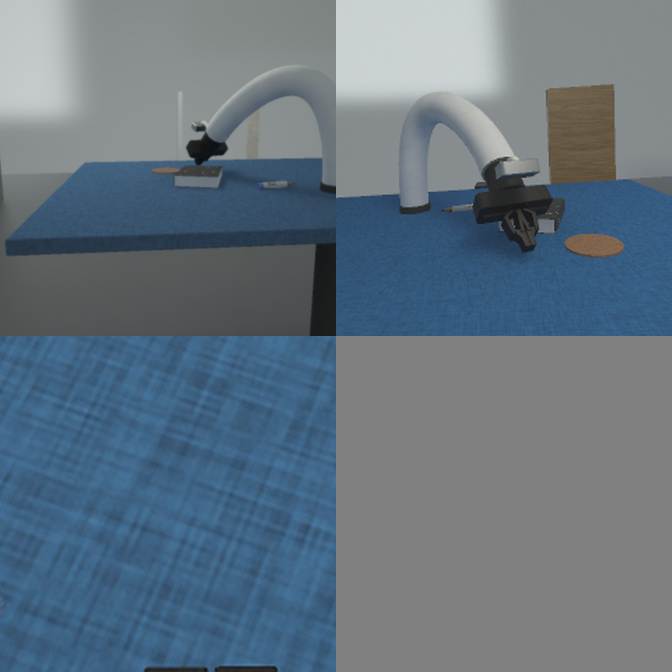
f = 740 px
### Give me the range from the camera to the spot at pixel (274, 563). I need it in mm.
143 mm.

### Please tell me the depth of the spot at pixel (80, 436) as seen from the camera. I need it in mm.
158 mm.

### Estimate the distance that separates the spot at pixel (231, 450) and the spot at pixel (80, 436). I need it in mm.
31 mm.

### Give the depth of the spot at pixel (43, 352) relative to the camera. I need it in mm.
166 mm.

